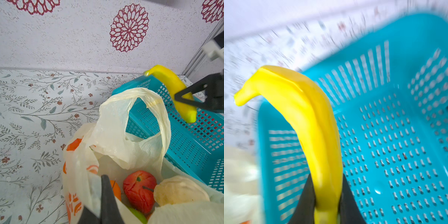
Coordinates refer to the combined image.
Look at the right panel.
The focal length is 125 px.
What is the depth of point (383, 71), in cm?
19.6
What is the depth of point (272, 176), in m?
0.17
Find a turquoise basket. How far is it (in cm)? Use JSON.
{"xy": [421, 136], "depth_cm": 19.4}
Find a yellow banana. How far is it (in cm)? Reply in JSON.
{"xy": [304, 116], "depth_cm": 7.2}
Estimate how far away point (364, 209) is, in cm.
20.0
